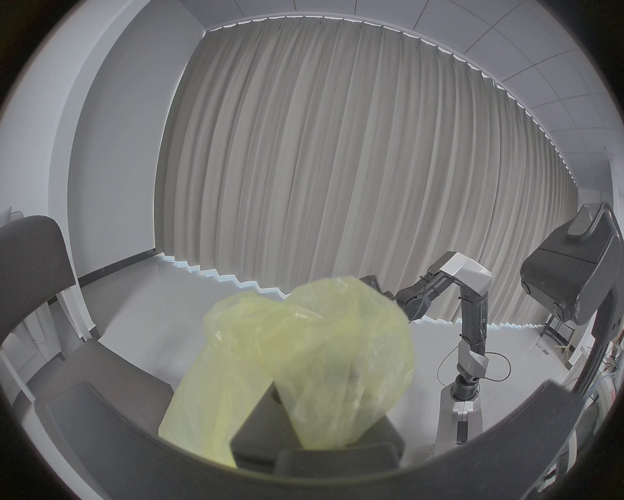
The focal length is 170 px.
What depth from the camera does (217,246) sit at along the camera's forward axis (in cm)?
148.0

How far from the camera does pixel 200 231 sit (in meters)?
1.416

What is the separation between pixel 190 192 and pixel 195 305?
103.1 cm

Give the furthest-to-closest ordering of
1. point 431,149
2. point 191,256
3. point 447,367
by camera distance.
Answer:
point 191,256, point 431,149, point 447,367

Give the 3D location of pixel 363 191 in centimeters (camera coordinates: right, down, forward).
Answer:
(40.6, -46.6, 125.3)

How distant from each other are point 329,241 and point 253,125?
1.209m

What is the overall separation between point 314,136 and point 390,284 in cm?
138.1

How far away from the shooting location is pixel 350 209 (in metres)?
1.279

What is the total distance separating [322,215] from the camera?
130.7 centimetres

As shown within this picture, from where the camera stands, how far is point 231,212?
139.6 cm

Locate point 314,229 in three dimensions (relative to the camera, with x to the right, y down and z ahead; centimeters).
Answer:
(1.5, -17.4, 136.0)

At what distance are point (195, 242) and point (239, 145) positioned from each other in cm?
101.8

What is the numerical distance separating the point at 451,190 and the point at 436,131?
1.690 feet

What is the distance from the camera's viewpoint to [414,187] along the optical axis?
1.170 m

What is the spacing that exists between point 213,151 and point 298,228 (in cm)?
104.1

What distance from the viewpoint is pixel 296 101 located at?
1.069 meters

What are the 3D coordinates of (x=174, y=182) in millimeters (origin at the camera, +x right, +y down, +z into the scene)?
(-1405, -697, 1340)

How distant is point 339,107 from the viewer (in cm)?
108.6

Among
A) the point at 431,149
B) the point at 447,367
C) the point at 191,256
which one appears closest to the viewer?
the point at 447,367

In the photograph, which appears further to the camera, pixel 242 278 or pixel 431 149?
pixel 242 278

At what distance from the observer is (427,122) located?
3.302 ft

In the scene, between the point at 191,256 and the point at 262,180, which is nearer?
the point at 262,180

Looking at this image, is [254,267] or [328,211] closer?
[328,211]
